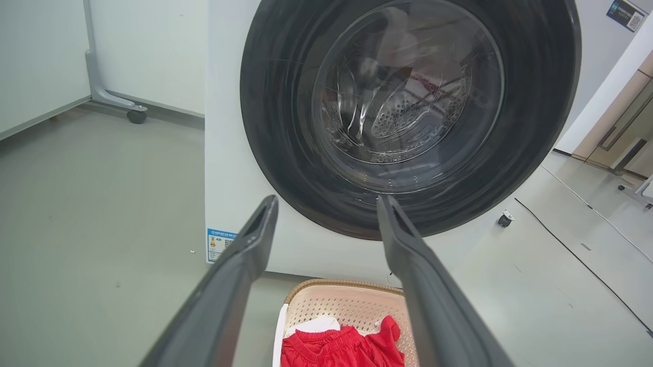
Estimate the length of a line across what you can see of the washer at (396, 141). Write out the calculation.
Real size ≈ 57.4 cm
Edges: (205, 141), (554, 141)
Size in pixels = 554 − 205 = 349 px
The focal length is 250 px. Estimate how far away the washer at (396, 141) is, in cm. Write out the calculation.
Distance = focal length × real size ÷ size in pixels = 250 × 57.4 ÷ 349 = 41.1 cm
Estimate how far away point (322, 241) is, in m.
0.54
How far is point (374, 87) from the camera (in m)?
0.40
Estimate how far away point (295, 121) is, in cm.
37.7
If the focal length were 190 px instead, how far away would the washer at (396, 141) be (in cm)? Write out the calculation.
Distance = focal length × real size ÷ size in pixels = 190 × 57.4 ÷ 349 = 31.2 cm
